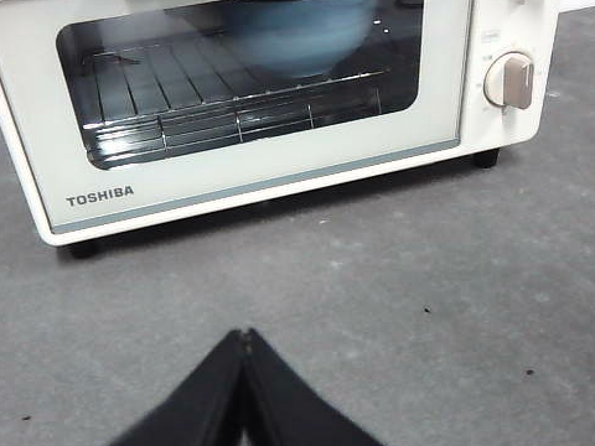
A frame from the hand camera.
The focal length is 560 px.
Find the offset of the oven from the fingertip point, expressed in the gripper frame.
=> The fingertips need to go 0.2 cm right, 4.3 cm up and 25.8 cm forward.
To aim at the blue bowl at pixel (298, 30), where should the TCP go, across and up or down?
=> You'd go 3.3 cm right and 6.7 cm up.
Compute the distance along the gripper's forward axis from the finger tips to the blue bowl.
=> Approximately 26.1 cm.
